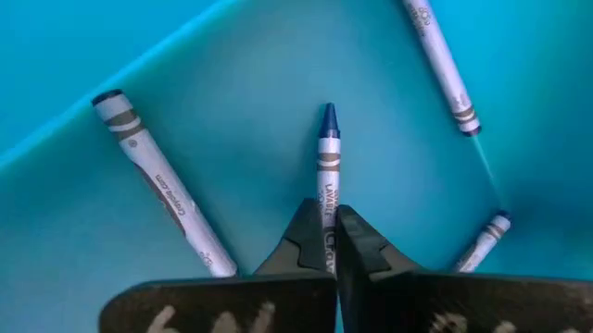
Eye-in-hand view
please estimate depth for the blue crayon located at x=327, y=153
Report lengths in m. 0.106
Which is at less depth: the point at x=274, y=93 or the point at x=453, y=222? point at x=274, y=93
How much farther from the viewer is the point at x=448, y=77 than the point at x=219, y=67? Report lengths in m. 0.025
The point at x=254, y=104 is how far from the camera? Report lengths in m. 0.107
What's the z-distance of the point at x=210, y=75 from the camera? Report lengths in m. 0.100
How far does the camera sit from the point at x=162, y=106? Report lengths in m. 0.097
Between the point at x=162, y=106 and the blue crayon located at x=327, y=153, what's the distance? Report lengths in m. 0.057
Work out how far the point at x=210, y=75 is from the point at x=453, y=222. Report lengths in m. 0.132
